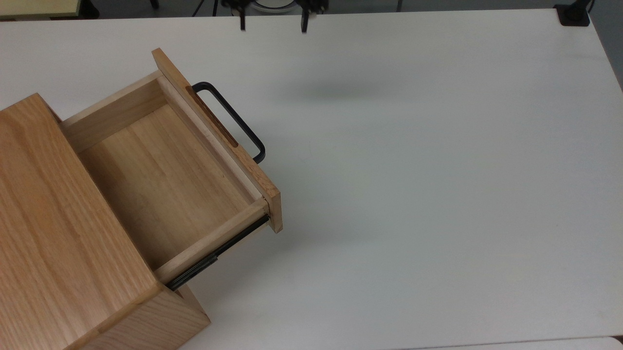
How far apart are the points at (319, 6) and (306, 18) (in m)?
0.028
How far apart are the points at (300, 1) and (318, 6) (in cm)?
3.1
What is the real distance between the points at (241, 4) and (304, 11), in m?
0.091
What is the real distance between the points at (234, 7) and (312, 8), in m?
0.111
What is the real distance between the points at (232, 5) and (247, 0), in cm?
2.9
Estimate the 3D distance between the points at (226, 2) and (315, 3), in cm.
12.6
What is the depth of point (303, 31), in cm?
66.2
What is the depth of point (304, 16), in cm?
63.7
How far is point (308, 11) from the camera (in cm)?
62.7
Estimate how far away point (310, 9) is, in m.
0.625
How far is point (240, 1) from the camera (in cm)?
60.6
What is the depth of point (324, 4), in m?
0.619
